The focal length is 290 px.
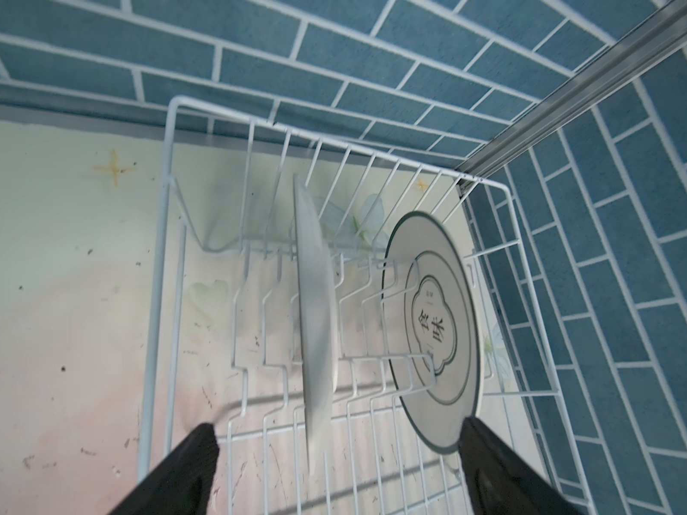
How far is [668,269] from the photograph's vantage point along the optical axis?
33.9 centimetres

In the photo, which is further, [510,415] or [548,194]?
[548,194]

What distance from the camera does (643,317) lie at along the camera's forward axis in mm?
356

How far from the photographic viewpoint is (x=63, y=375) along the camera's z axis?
0.200 meters

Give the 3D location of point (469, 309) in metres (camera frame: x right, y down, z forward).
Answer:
(0.082, 0.032, 0.192)

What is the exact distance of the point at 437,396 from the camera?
23.6 centimetres

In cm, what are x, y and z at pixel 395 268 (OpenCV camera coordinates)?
(5.4, 1.1, 30.7)

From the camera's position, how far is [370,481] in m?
0.274

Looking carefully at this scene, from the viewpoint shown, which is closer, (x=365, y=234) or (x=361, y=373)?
(x=361, y=373)

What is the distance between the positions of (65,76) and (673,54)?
60.7 centimetres

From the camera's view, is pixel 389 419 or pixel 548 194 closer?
pixel 389 419

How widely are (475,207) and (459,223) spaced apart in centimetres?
11.3

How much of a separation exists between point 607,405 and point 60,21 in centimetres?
67.2

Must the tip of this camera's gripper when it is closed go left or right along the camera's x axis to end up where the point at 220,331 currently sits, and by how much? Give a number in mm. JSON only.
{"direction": "left", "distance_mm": 108}

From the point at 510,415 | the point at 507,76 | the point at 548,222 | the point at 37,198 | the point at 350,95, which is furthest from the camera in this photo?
the point at 548,222

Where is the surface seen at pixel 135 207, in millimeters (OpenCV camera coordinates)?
(-188, -42, 258)

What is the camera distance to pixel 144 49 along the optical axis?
239 millimetres

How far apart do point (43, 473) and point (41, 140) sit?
24.1cm

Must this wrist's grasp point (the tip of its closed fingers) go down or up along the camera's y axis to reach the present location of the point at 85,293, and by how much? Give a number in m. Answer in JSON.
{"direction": "up", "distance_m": 0.028}

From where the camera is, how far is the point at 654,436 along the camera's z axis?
0.347 m

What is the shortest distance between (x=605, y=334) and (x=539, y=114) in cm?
29.5

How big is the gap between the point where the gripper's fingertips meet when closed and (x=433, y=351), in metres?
0.175

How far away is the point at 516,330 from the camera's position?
1.603 ft

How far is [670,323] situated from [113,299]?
0.568 meters

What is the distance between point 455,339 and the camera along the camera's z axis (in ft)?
0.700

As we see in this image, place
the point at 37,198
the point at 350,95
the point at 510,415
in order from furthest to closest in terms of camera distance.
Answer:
1. the point at 510,415
2. the point at 350,95
3. the point at 37,198

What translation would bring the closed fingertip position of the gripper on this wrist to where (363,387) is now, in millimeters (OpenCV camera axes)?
(25, 74, 210)
